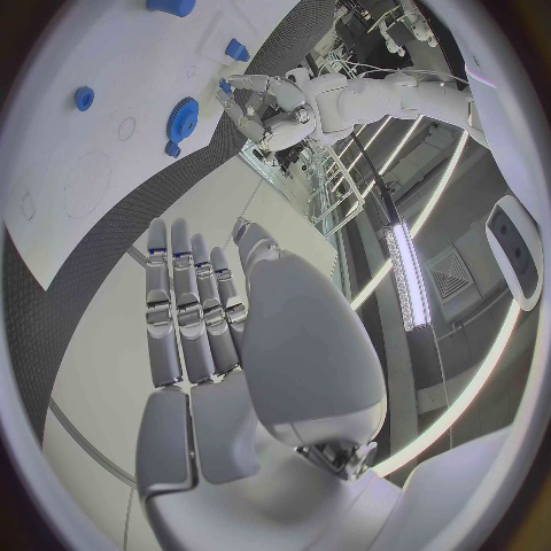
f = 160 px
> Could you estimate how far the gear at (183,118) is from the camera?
16.3 cm
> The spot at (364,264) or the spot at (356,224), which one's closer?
the spot at (364,264)
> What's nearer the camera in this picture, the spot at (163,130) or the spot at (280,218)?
the spot at (163,130)
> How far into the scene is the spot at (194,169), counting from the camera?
36.3 cm
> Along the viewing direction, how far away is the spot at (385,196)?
57.1 cm
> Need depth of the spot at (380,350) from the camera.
147.4 cm
